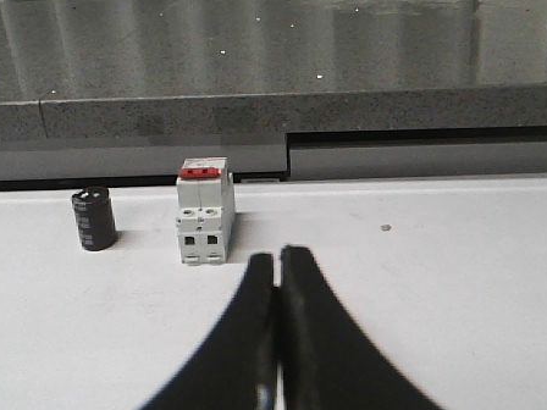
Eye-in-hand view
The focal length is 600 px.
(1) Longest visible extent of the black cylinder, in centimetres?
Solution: 5 centimetres end to end.
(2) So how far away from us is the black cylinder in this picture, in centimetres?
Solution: 48 centimetres or so.
